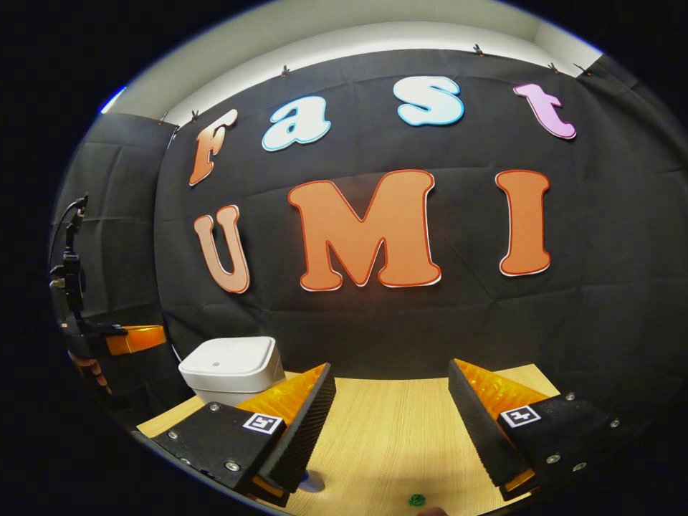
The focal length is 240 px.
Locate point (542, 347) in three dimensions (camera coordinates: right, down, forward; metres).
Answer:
(0.533, 0.282, 0.409)

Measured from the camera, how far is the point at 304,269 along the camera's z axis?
584 millimetres

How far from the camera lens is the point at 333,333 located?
0.581 meters

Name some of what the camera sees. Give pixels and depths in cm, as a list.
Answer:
- bin (231, 365): 34.6 cm

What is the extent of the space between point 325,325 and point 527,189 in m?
0.646

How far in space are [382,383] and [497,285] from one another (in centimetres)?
44.8

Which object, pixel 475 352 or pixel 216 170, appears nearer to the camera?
pixel 475 352

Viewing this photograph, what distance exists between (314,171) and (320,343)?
52.7 cm

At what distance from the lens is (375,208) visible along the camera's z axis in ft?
1.657

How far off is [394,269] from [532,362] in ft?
1.707

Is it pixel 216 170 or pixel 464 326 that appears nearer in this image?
pixel 464 326

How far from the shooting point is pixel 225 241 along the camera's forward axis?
0.653 metres

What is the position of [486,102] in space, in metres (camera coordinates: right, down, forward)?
(0.372, -0.511, 0.412)

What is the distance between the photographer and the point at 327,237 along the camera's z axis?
0.546 metres

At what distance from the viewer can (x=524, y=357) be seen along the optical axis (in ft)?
1.415

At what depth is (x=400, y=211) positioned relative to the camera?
0.487 m

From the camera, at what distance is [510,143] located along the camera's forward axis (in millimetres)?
401
